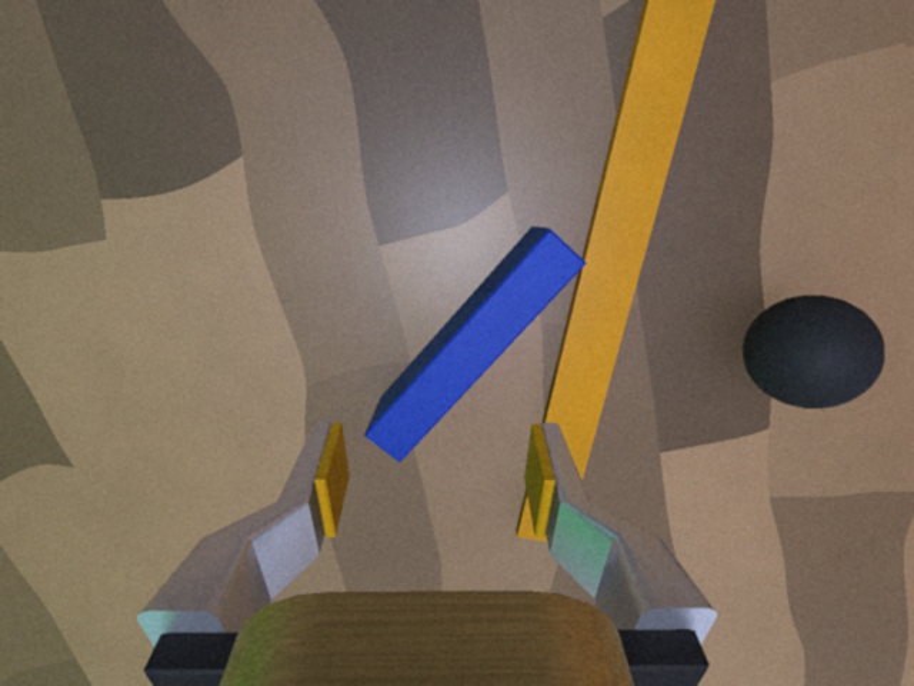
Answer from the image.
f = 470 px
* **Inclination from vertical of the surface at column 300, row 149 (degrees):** 90
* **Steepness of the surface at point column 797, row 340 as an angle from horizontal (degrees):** 51
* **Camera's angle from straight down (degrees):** 15
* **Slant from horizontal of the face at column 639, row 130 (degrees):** 0
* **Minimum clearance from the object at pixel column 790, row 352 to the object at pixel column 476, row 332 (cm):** 7.0
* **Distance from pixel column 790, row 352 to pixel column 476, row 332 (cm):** 10.3
